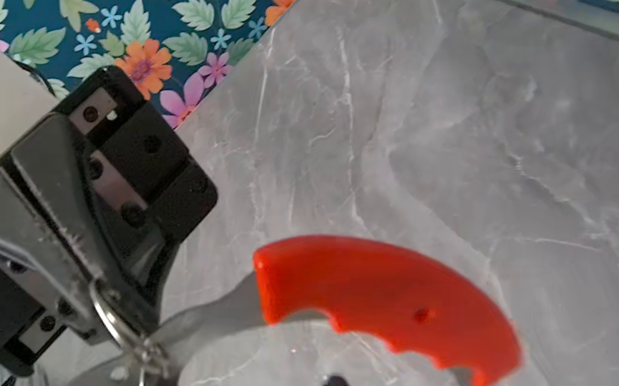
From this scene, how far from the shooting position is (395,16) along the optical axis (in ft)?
2.014

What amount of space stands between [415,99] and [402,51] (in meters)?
0.072

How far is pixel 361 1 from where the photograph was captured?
2.146ft

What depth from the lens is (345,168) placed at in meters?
0.548

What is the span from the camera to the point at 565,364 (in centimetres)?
39.2

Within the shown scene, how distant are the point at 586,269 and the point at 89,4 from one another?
627mm

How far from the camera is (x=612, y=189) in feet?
1.397

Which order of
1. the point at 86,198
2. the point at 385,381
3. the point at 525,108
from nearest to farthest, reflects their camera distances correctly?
the point at 86,198 → the point at 385,381 → the point at 525,108

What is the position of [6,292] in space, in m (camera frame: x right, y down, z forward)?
(-0.106, 0.033, 0.162)

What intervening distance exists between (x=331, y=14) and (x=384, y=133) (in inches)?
8.65

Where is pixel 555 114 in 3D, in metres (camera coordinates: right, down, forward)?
(0.221, -0.072, 0.471)

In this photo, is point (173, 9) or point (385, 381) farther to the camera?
point (173, 9)

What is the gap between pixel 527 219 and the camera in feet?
1.455

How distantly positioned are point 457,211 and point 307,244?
376 millimetres

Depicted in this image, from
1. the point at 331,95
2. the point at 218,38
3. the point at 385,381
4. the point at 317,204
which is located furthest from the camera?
the point at 218,38

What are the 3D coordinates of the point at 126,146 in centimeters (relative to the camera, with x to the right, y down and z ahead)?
(-7.1, -1.7, 18.0)

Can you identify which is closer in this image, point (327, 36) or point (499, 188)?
point (499, 188)

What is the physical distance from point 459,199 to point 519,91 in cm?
12.0

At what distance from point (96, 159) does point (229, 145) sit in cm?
49.1

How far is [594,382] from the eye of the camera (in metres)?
0.381

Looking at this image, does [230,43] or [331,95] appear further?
[230,43]

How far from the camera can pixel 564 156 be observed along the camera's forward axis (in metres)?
0.452

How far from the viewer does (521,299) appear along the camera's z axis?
42.2 cm
